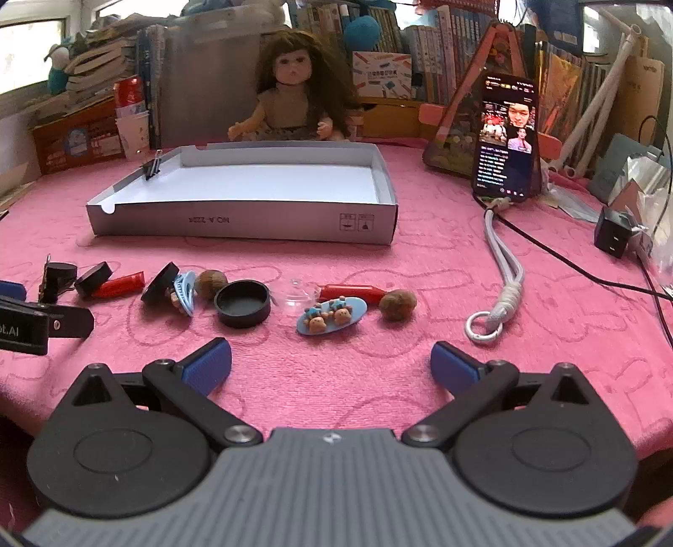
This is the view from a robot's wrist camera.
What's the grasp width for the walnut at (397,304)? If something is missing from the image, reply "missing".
Roughly 2.3 cm.
